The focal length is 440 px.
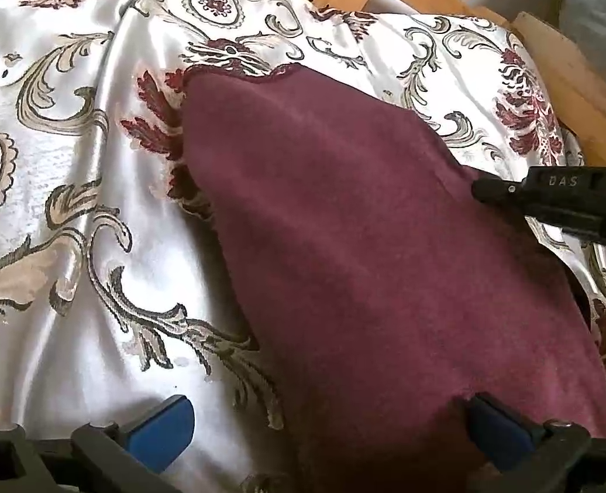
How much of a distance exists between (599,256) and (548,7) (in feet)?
1.792

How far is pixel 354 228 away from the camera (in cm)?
18.6

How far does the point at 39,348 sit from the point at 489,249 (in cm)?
21.2

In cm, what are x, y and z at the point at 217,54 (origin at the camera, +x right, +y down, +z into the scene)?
(-6.3, -14.1, 29.5)

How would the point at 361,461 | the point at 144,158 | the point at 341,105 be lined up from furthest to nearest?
the point at 341,105, the point at 144,158, the point at 361,461

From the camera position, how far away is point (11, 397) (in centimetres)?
12.1

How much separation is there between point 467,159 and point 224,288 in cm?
26.9

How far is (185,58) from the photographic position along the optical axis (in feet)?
0.908

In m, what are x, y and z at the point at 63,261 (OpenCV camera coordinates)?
(-0.096, 0.004, 0.158)

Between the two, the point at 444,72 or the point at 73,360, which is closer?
the point at 73,360

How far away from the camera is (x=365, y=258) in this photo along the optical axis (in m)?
0.177

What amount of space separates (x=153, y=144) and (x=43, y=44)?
0.125 meters

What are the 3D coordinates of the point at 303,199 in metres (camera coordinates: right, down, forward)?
(0.000, -0.020, 0.188)

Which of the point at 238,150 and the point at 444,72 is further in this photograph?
the point at 444,72

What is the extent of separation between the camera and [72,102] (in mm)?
217

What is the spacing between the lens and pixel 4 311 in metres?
0.136

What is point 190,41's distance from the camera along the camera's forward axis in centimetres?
29.5

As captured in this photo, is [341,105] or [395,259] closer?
[395,259]

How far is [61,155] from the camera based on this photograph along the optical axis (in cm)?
19.1

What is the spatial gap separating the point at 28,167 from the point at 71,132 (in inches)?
1.36

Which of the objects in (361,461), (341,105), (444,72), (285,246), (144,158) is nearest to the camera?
(361,461)

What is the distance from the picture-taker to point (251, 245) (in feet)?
0.581

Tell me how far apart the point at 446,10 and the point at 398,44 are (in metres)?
0.186
